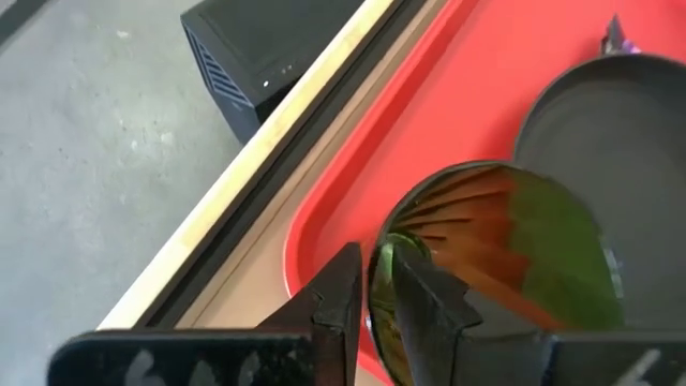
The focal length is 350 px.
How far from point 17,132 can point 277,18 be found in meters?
0.997

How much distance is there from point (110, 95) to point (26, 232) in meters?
0.482

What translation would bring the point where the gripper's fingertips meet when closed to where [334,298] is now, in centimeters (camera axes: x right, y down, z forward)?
(-1.2, 0.1, -4.1)

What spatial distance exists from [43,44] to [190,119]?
55.0 cm

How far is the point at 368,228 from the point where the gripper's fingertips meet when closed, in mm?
163

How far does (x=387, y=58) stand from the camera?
297mm

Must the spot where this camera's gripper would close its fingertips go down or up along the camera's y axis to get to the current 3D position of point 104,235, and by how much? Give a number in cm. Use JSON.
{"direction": "down", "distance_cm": 9.6}

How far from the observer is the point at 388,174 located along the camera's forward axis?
28.2 cm

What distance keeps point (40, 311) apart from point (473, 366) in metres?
1.337

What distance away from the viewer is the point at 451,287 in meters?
0.074

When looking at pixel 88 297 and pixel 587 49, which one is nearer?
pixel 587 49

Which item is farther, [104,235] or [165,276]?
[104,235]

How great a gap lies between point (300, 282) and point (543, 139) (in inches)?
8.97

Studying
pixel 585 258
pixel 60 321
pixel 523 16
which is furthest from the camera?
pixel 60 321

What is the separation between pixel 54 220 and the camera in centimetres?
103.7

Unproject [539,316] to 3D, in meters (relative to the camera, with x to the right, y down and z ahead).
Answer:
(0.075, 0.046, 0.133)

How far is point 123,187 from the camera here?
1.069 metres

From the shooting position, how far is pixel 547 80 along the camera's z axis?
312mm

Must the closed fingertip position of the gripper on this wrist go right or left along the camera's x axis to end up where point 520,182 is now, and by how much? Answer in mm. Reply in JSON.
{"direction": "right", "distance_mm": 57}

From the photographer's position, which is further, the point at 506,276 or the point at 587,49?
the point at 587,49

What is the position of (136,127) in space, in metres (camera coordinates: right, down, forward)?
(-0.671, -0.225, 1.105)

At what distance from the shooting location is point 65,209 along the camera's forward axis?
1045mm

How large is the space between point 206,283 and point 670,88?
0.412 m

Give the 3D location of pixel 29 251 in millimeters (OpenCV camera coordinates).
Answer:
(-937, 160, 1018)

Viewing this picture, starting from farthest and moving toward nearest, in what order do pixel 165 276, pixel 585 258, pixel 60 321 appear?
pixel 60 321, pixel 165 276, pixel 585 258

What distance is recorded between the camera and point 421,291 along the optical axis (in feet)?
0.252

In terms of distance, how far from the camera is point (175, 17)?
3.897 feet
